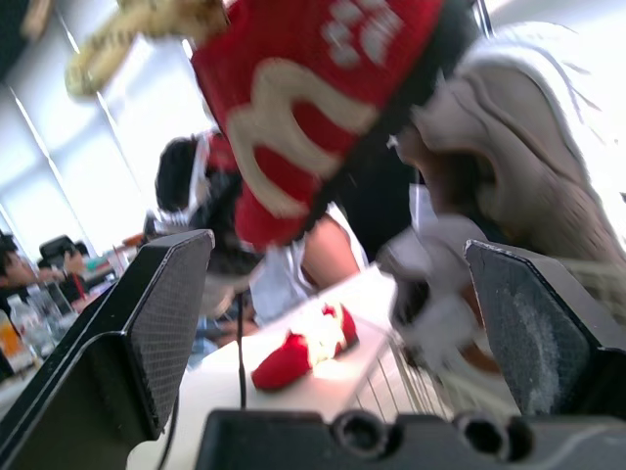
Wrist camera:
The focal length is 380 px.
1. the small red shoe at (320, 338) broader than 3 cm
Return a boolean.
True
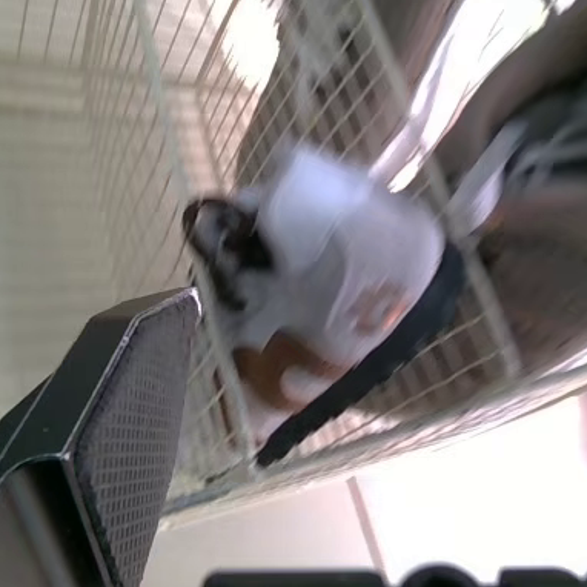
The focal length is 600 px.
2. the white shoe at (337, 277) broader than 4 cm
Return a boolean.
True
